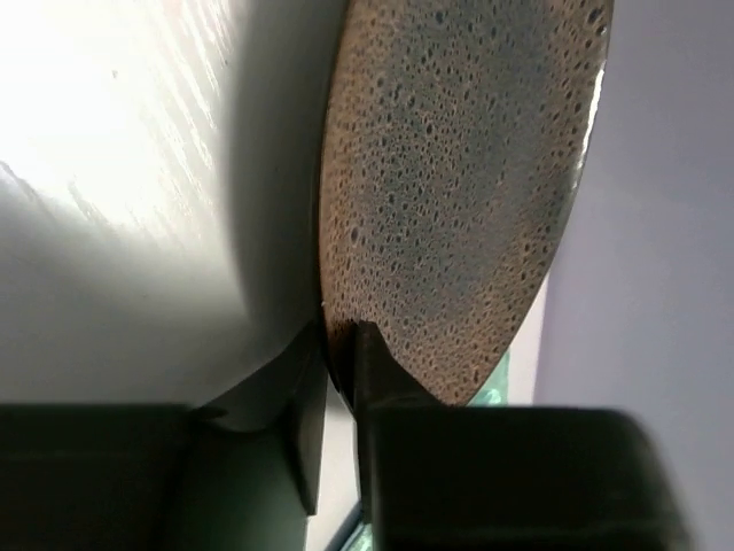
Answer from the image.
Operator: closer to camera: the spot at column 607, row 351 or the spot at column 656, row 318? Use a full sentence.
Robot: Between the spot at column 656, row 318 and the spot at column 607, row 351, the nearer to the camera turns out to be the spot at column 656, row 318.
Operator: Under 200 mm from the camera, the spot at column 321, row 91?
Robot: Yes
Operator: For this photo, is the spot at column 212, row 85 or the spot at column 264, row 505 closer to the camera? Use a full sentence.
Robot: Comparing the spot at column 212, row 85 with the spot at column 264, row 505, the nearer to the camera is the spot at column 264, row 505.
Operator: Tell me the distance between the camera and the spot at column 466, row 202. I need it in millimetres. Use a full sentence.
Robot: The image puts the spot at column 466, row 202 at a depth of 191 mm.
